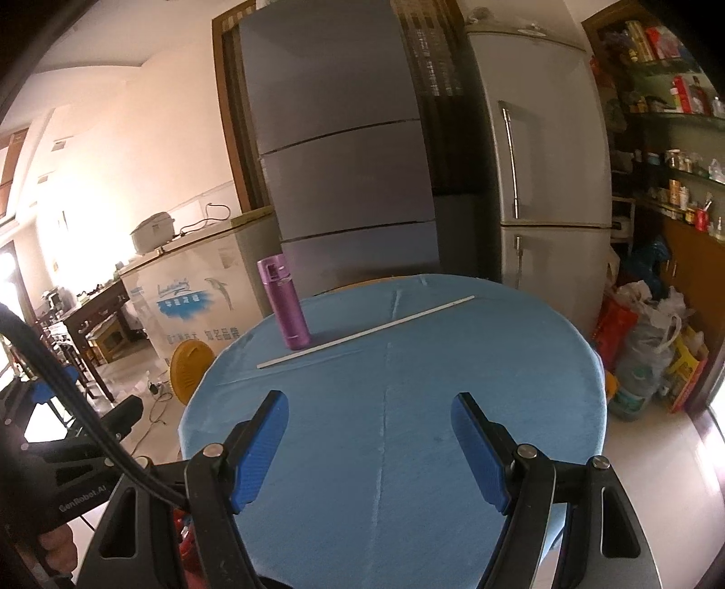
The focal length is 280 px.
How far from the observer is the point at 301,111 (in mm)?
673

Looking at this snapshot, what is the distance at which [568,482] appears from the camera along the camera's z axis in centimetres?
6.1

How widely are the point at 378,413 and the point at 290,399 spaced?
0.174m

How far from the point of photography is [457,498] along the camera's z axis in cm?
28.3

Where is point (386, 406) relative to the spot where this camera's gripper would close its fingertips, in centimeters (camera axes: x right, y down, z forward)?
(3.1, 10.7, 31.8)

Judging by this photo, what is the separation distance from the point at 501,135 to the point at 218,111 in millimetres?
1719

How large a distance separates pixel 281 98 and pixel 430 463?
3.352 ft

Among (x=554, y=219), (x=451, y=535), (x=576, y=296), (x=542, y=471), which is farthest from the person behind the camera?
(x=576, y=296)

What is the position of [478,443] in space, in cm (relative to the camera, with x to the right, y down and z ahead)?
(4.0, 4.4, 8.7)

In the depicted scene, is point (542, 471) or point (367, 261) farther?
point (367, 261)

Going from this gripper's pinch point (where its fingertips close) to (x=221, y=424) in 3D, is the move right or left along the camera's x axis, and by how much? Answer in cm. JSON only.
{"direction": "left", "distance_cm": 27.9}

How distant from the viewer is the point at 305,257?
3.080ft

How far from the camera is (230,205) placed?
1541mm

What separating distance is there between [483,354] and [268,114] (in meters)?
0.935

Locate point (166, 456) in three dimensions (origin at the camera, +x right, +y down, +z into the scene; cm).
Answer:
(-106.1, 72.4, 106.3)

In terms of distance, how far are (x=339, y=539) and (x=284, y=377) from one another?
0.357 metres

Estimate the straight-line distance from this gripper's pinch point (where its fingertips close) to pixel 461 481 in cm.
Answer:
27.4

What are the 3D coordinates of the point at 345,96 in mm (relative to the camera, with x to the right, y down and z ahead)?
(-63, -667, 633)

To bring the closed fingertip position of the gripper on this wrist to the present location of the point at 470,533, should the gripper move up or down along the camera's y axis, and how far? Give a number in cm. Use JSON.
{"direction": "down", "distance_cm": 21.2}

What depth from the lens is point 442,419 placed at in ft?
1.312

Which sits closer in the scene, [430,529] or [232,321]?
[430,529]

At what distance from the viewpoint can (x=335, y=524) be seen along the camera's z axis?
279 millimetres

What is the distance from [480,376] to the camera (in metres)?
0.462

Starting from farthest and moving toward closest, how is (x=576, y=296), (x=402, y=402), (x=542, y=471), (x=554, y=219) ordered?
(x=576, y=296), (x=554, y=219), (x=402, y=402), (x=542, y=471)

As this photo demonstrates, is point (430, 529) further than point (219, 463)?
Yes

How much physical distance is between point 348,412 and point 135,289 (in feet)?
5.239

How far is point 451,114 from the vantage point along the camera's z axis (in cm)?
115.7
